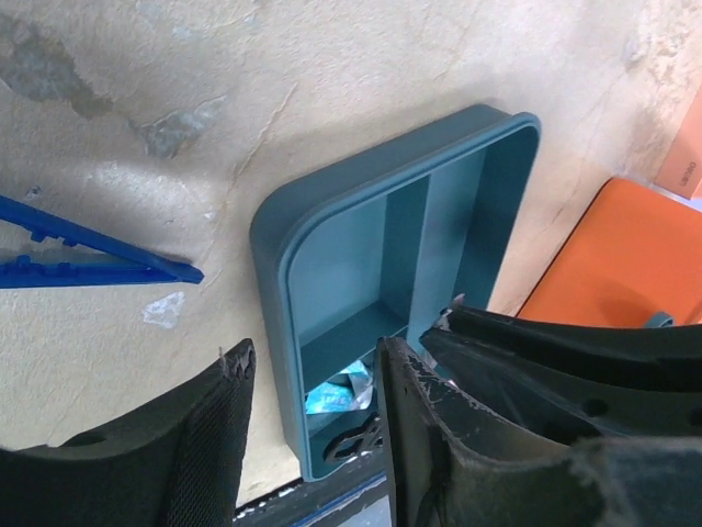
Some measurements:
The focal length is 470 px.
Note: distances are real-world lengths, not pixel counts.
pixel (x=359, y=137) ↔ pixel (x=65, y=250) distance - 11.4 centimeters
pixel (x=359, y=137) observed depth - 19.3 centimeters
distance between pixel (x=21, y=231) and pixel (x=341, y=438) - 22.9 centimeters
